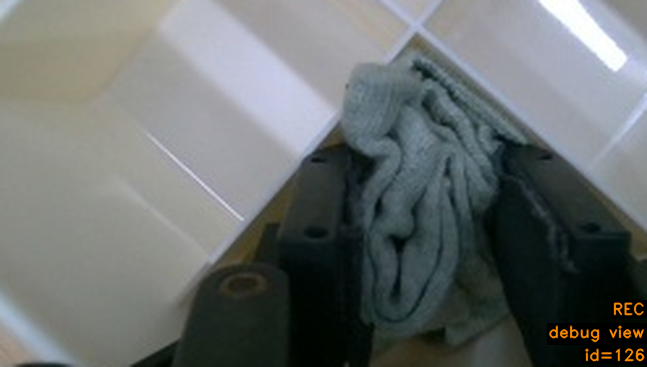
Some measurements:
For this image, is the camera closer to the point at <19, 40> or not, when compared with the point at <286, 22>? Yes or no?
yes
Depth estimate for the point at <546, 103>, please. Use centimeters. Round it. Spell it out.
fourteen centimetres
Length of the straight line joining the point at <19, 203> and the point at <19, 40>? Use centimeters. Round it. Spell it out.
three centimetres
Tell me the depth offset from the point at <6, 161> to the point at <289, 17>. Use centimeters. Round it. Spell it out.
four centimetres
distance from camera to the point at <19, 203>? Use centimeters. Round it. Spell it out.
ten centimetres
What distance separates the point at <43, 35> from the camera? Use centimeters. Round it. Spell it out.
twelve centimetres
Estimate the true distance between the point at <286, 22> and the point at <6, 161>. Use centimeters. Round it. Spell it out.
seven centimetres
